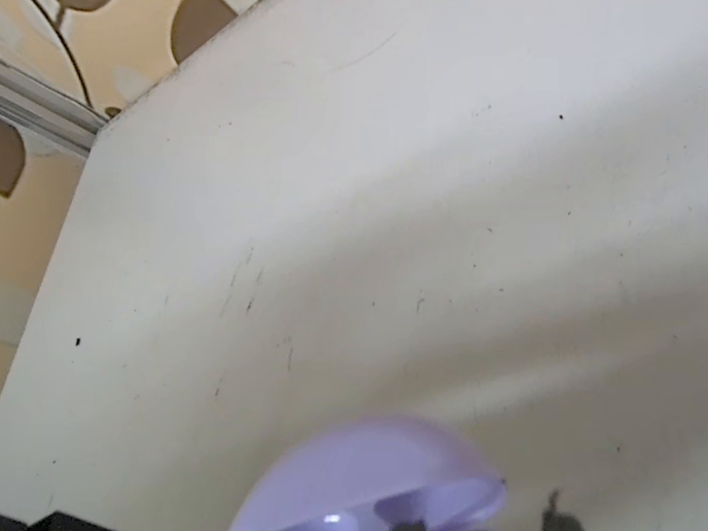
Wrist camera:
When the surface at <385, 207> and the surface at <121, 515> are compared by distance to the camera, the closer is the surface at <385, 207>.
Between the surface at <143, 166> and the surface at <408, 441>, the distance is 52.5 centimeters.
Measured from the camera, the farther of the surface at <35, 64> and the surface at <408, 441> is the surface at <35, 64>.
